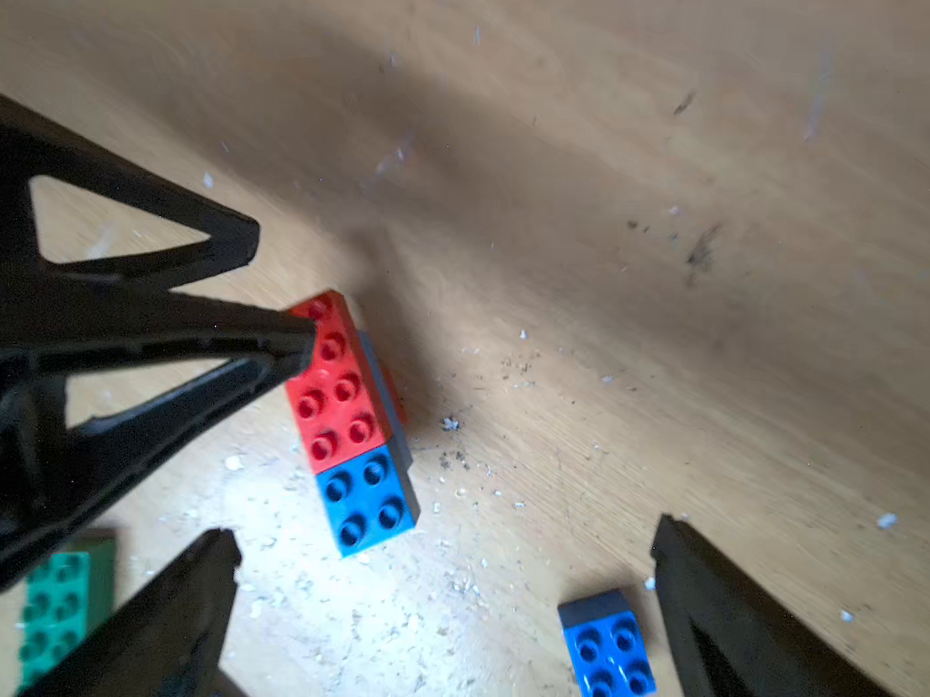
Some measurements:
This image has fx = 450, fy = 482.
Q: L/R offset to the dark blue square from the tips, in metres?
A: 0.07 m right
Q: Teleop check — nudging the hand 0.07 m forward, would it still be short of the dark blue square? Write 1 for yes and 0 for no.
A: 0
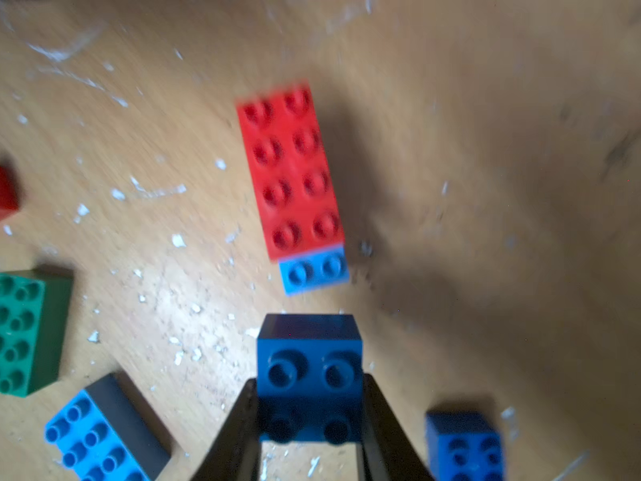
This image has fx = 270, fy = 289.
Q: L/R offset to the light-blue rectangle @ x=101, y=433 from the tips, in metres?
A: 0.11 m left
Q: Teleop check — nudging the hand 0.02 m forward, would it still be short of the long red brick @ x=291, y=171? Write 1 for yes and 0 for no.
A: 1
